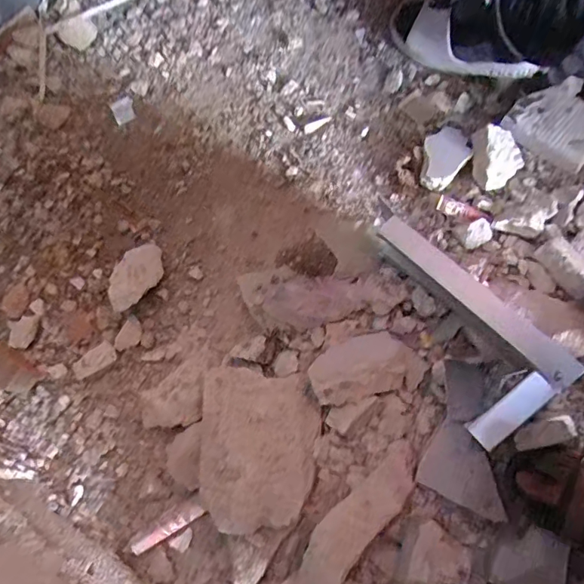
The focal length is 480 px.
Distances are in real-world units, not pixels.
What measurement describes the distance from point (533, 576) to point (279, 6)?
0.982 metres

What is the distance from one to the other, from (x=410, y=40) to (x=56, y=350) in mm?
759

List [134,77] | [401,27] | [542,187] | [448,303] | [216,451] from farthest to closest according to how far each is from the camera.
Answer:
[134,77]
[401,27]
[542,187]
[448,303]
[216,451]

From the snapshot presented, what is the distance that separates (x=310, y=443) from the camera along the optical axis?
1.963 ft

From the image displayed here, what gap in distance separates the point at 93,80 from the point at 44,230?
0.328 m

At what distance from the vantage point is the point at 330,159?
79.1 centimetres

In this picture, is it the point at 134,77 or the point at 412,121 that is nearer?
the point at 412,121

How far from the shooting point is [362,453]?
1.972ft

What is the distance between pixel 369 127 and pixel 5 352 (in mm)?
673

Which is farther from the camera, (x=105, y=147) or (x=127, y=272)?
(x=105, y=147)

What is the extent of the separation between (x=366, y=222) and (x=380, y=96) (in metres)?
0.239

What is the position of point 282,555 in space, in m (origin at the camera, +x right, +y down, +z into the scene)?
(-0.011, 0.319, 0.575)

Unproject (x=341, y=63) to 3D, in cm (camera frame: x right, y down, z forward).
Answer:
(8.8, -40.7, 84.5)

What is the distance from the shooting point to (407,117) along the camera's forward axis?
773 mm

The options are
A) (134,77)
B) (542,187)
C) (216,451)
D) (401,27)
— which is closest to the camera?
(216,451)

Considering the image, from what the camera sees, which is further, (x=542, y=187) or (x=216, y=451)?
(x=542, y=187)

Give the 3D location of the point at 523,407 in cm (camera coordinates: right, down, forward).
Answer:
(26.0, 12.9, 53.4)

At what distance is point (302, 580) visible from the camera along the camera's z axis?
53.7 cm

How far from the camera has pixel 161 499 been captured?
624 millimetres

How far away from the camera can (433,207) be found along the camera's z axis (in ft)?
2.345

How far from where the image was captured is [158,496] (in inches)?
24.64

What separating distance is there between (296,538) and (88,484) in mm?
289

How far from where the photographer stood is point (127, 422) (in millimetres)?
676
